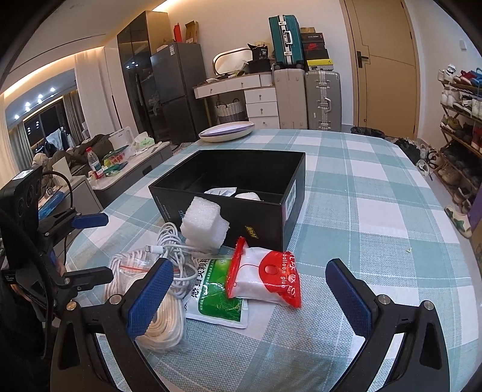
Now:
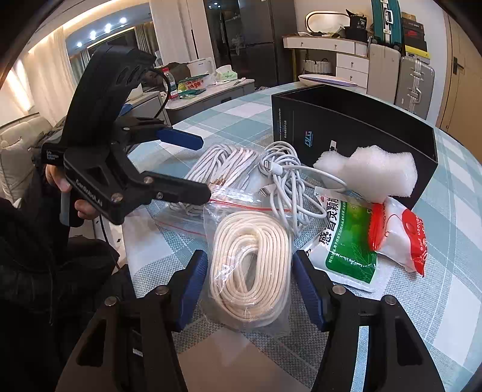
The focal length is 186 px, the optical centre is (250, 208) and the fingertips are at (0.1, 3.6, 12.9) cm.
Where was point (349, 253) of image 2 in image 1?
[216, 300]
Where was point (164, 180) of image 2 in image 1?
[77, 275]
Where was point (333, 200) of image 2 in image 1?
[205, 260]
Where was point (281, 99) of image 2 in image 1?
[153, 190]
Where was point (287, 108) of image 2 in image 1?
[161, 195]
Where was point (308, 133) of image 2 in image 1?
[180, 212]
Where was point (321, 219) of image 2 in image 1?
[195, 278]
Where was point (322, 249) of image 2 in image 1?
[193, 301]
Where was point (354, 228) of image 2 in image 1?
[220, 280]
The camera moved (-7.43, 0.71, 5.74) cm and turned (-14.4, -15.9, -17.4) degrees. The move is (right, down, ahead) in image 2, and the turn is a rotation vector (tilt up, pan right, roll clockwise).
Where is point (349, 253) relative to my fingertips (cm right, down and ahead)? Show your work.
Same point in image 1: (216, 300)
Lens distortion: too large to triangulate
Depth ≈ 11.4 cm
Right of the camera ≈ 7.0 cm
Down from the camera ≈ 3.1 cm
Offset = (right, down, depth) − fingertips = (7.0, 3.1, 11.4) − (0.1, 3.6, 12.9) = (6.9, -0.5, -1.5) cm
Between the fingers? no
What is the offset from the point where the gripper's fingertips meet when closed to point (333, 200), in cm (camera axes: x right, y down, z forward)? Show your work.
Same point in image 1: (205, 260)
Lens distortion: too large to triangulate
Depth ≈ 14.2 cm
Right of the camera ≈ 6.9 cm
Down from the camera ≈ -0.7 cm
Offset = (right, down, depth) − fingertips = (6.9, -0.7, 14.2) − (0.1, 3.6, 12.9) = (6.8, -4.3, 1.3) cm
Between the fingers? no
